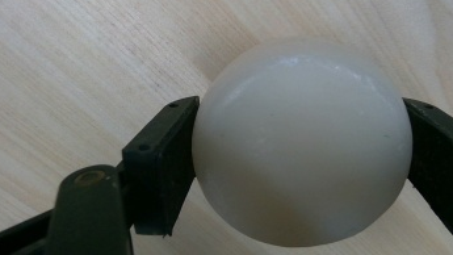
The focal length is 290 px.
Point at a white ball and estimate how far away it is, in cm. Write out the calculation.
Position in the image: (301, 137)
Endpoints: (193, 142), (411, 142)
Size in pixels = 411 − 193 = 218 px
Actual size ≈ 6.3 cm
Depth = focal length × actual size ÷ size in pixels = 290 × 6.3 ÷ 218 = 8.4 cm
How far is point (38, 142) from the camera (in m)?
0.134
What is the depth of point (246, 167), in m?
0.081
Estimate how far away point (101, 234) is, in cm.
4.9
